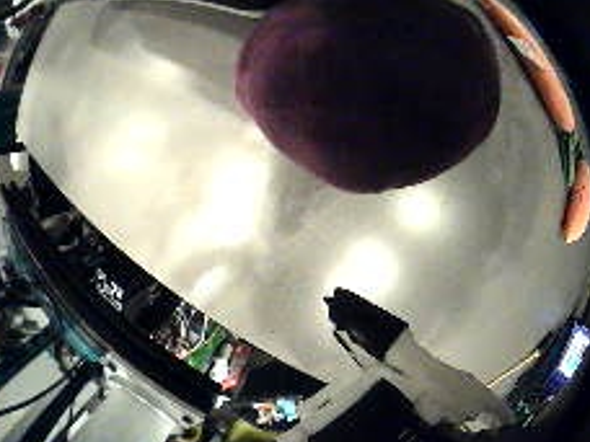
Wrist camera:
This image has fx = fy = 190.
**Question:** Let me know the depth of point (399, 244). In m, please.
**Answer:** 0.132 m or so.

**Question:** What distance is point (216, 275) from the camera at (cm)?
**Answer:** It's about 14.8 cm away.

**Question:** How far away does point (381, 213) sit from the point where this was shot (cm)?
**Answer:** I'd estimate 12.8 cm.

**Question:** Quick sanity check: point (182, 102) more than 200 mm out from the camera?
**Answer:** nope

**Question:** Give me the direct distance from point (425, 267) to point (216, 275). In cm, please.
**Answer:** It comes to 16.5 cm.

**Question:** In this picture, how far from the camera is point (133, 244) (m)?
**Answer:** 0.149 m, roughly.

